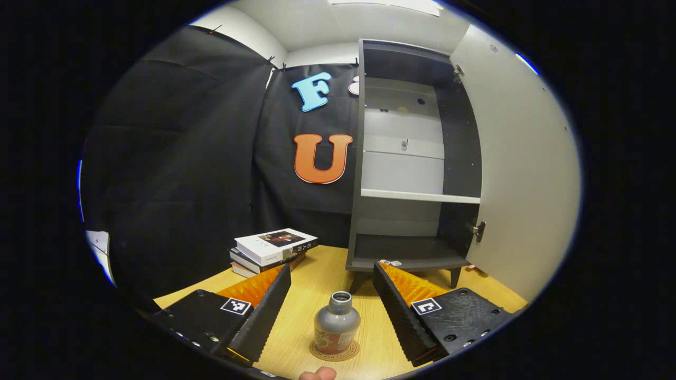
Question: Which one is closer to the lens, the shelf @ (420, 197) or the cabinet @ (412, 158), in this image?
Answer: shelf

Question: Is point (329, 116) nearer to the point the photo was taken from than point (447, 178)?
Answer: nope

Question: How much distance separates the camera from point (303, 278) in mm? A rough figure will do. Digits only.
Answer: 476

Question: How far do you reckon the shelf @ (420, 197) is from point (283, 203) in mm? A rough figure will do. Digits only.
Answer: 673

